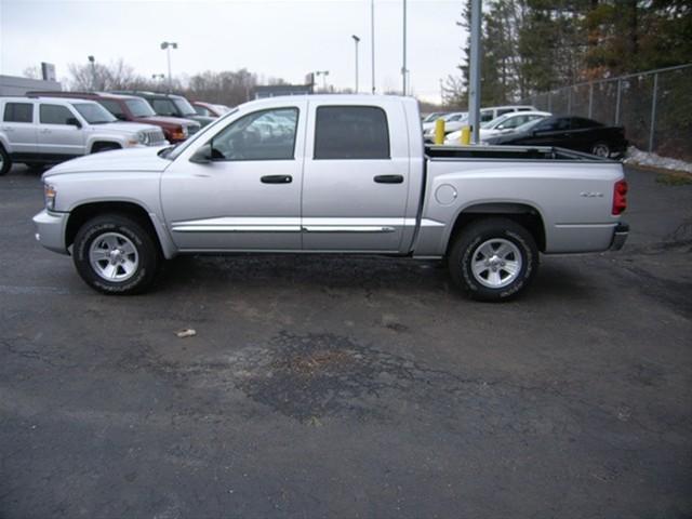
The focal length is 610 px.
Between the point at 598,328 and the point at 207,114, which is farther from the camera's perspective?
the point at 207,114

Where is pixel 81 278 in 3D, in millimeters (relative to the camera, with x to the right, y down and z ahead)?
(-2723, 195, 6277)

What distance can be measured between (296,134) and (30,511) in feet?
12.5

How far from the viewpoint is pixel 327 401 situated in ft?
12.7

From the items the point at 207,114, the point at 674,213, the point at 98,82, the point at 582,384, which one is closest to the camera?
the point at 582,384

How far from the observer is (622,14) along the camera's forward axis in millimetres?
23219

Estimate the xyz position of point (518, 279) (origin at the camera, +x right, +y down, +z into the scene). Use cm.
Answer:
(166, 19, 585)

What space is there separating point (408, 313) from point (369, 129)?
5.74 feet

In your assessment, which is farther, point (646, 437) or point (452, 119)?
point (452, 119)

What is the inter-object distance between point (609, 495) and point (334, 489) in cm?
136

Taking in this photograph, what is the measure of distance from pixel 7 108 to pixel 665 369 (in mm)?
15524

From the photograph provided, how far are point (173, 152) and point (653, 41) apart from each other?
859 inches

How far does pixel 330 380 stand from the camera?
418cm

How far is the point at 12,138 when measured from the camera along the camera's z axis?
14.8 metres

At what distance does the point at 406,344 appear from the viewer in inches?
191

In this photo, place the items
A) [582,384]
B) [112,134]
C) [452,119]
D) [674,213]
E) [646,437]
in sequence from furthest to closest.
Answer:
1. [452,119]
2. [112,134]
3. [674,213]
4. [582,384]
5. [646,437]

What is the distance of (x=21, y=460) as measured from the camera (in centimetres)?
323

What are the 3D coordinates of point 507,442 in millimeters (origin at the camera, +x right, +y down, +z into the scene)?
(918, 1041, 3461)

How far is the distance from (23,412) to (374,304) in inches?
122

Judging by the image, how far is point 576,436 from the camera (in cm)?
354

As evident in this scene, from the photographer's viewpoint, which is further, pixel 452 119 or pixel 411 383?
pixel 452 119

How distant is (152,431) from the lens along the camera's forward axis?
3520 millimetres

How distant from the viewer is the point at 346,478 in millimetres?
3107
